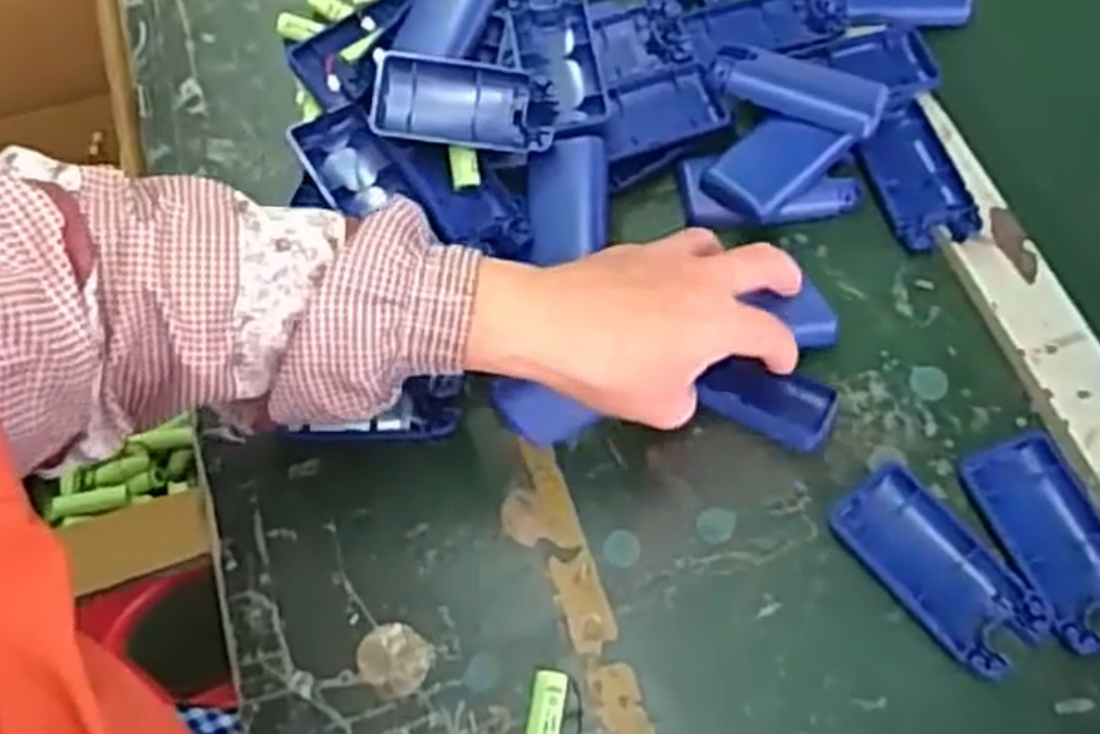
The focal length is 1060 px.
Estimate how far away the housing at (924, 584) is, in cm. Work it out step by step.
Edge pixels: (843, 496), (1008, 667)
True span ≈ 10.3 cm
Span in the image = √((1008 − 843)² + (667 − 496)²) = 238 px
Distance from the camera = focal length × true span / span in the image = 1060 × 10.3 / 238 = 45.9 cm
